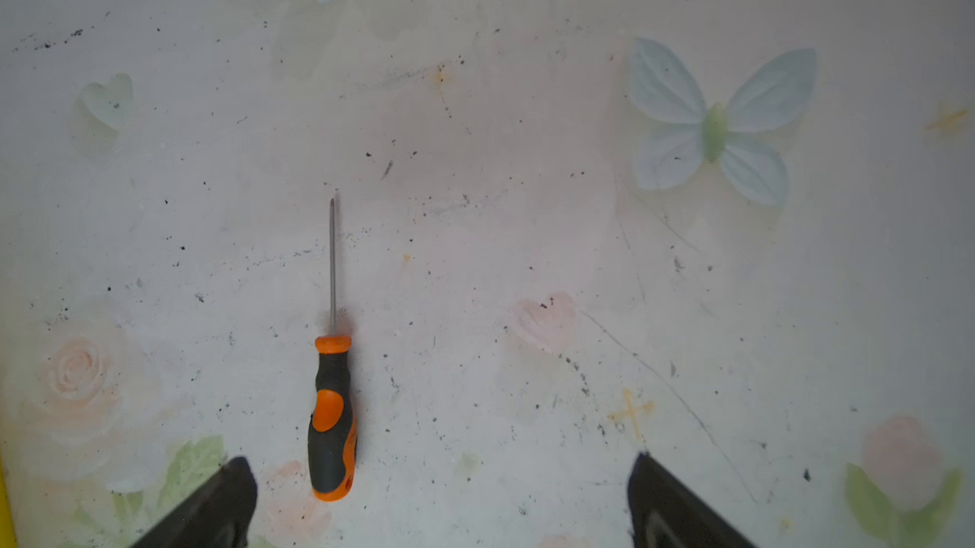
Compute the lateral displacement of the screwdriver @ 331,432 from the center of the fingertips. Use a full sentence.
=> Compared with the fingertips, the screwdriver @ 331,432 sits off to the side by 0.054 metres left.
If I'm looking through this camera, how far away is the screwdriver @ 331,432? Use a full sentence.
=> The screwdriver @ 331,432 is at a depth of 0.198 metres.
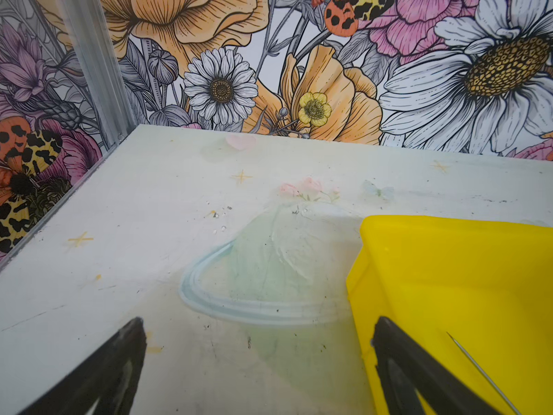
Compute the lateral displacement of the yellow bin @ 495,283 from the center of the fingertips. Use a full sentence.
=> Compared with the fingertips, the yellow bin @ 495,283 sits off to the side by 0.217 metres right.
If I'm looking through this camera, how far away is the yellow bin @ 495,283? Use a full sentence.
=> The yellow bin @ 495,283 is at a depth of 0.213 metres.
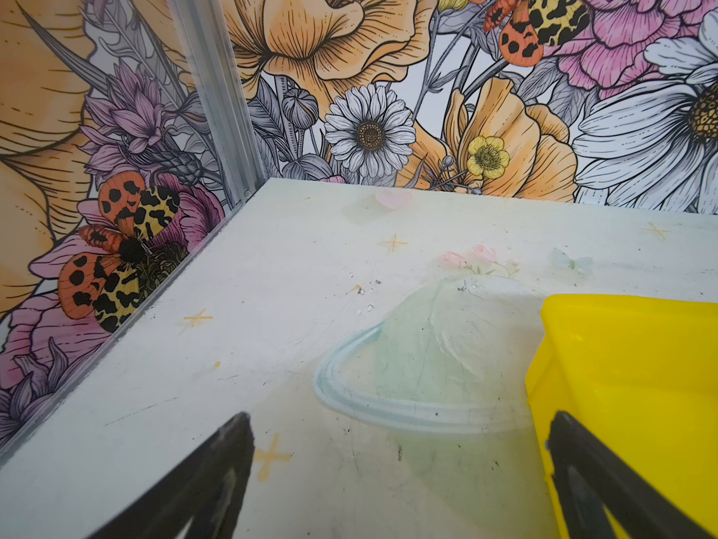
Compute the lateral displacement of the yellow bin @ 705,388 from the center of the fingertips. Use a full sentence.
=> Compared with the fingertips, the yellow bin @ 705,388 sits off to the side by 0.211 metres right.
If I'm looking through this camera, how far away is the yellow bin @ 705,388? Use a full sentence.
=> The yellow bin @ 705,388 is at a depth of 0.209 metres.
